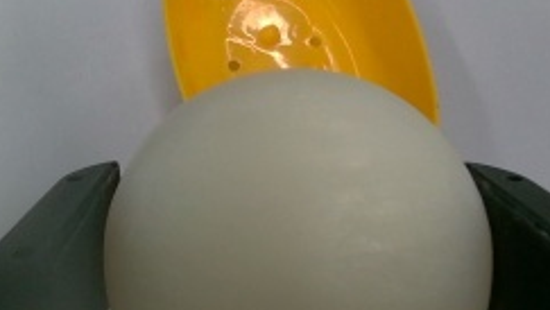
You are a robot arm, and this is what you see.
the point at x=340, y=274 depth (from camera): 7.1 centimeters.
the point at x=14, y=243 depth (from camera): 6.8 centimeters.
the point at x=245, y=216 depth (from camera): 7.2 centimeters.
